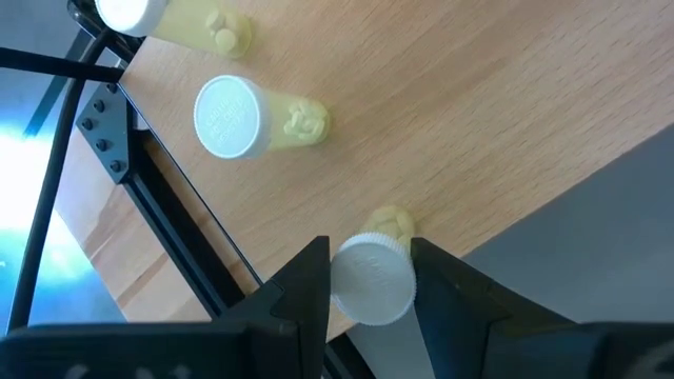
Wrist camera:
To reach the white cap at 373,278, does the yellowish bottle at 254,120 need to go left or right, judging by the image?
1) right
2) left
1) right

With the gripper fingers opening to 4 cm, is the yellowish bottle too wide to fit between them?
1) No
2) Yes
1) No

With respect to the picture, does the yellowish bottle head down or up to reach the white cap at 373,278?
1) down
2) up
1) down

